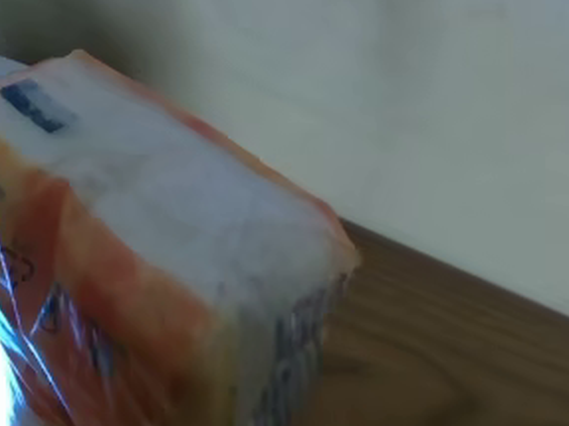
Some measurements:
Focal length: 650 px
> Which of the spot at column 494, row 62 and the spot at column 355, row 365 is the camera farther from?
The spot at column 355, row 365.
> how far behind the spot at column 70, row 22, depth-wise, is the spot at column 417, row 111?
~4.1 cm.
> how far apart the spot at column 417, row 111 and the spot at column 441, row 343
~13.3 cm.
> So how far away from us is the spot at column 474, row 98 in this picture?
~24.7 cm.
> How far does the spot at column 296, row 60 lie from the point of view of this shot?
~23.0 cm.
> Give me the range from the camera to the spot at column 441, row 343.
~33.4 cm.
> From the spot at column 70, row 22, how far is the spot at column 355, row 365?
~18.7 cm.
